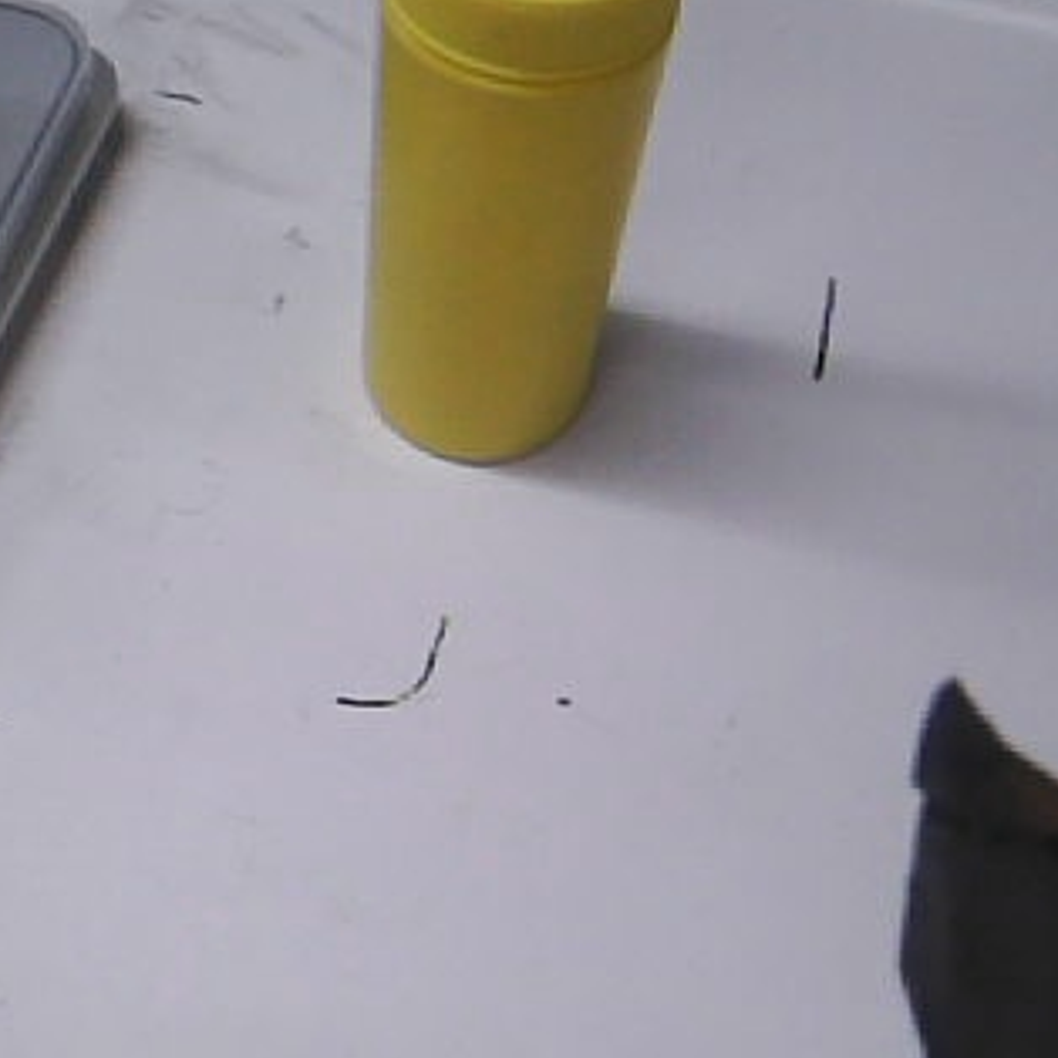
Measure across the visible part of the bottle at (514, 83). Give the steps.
True size ≈ 5.8 cm
Endpoints: (383, 66), (653, 102)
Apparent size = sqrt((653 - 383)^2 + (102 - 66)^2) = 272 px
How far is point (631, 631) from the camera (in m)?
0.423
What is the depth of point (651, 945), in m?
0.379
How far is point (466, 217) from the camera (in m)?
0.357
